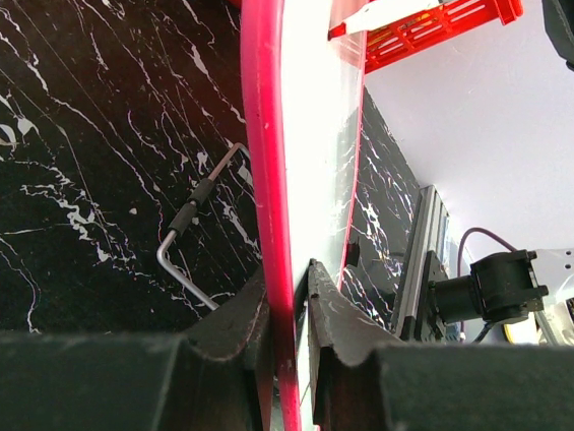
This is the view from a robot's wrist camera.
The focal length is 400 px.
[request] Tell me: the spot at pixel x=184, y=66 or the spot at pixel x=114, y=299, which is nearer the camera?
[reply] It looks like the spot at pixel x=114, y=299 is nearer.
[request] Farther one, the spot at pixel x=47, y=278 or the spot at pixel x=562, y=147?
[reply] Farther: the spot at pixel x=562, y=147
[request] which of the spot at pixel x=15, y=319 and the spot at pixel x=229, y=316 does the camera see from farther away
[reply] Looks like the spot at pixel x=15, y=319.
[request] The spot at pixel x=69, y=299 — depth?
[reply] It's about 0.206m away.
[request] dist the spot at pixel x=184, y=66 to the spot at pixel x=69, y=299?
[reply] I get 0.215m.
